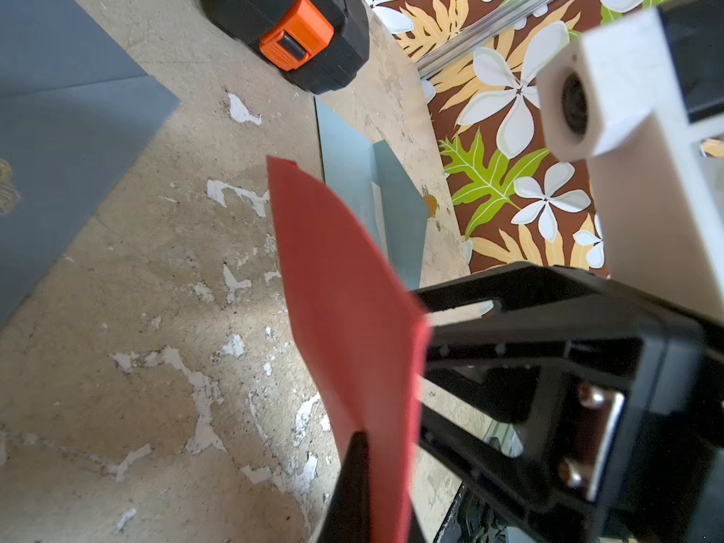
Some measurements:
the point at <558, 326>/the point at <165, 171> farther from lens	the point at <165, 171>
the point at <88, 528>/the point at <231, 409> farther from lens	the point at <231, 409>
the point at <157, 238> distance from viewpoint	175 millimeters
